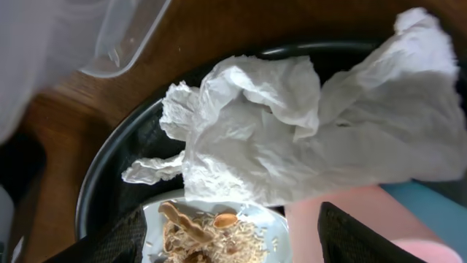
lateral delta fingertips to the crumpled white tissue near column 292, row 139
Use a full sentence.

With respect to the gripper tips, the lateral displacement of the crumpled white tissue near column 292, row 139 is 3.3 cm right.

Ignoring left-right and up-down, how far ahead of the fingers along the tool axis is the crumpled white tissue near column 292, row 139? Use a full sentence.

Looking down the gripper's axis, the fingertips are behind the crumpled white tissue near column 292, row 139 by 4.4 cm.

